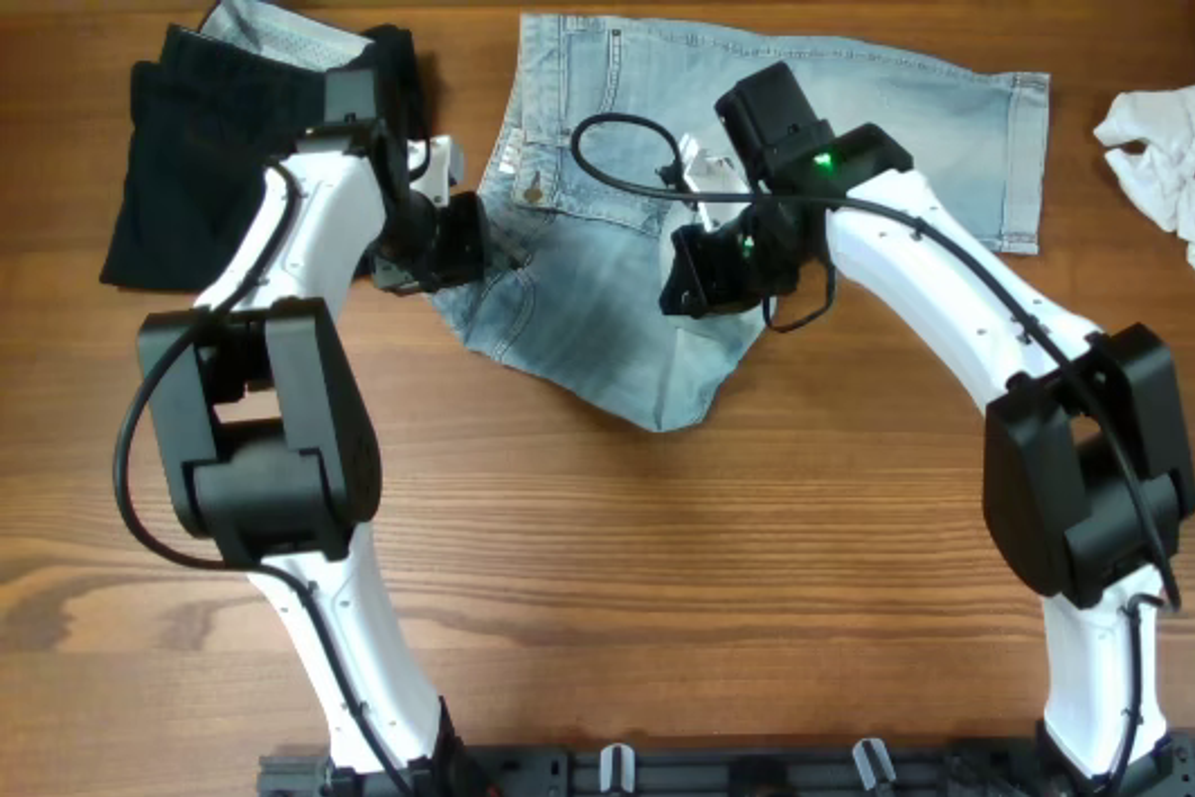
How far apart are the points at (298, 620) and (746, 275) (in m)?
0.383
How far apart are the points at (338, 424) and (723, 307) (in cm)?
32.8
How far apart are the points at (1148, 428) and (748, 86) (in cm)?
34.6
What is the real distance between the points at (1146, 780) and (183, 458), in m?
0.621
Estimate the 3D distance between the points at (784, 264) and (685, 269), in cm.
11.0
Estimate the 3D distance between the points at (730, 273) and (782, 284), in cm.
6.1
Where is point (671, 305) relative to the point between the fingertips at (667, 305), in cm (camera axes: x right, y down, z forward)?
0.4, 0.1, -1.2
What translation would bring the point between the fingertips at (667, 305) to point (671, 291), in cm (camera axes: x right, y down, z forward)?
0.5, -0.9, -1.7
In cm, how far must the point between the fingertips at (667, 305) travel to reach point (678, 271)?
4.5
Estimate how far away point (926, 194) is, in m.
0.601
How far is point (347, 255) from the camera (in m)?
0.628
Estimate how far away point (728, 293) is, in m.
0.771
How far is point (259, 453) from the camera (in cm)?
53.2
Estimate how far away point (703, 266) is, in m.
0.763
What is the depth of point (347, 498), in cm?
53.3
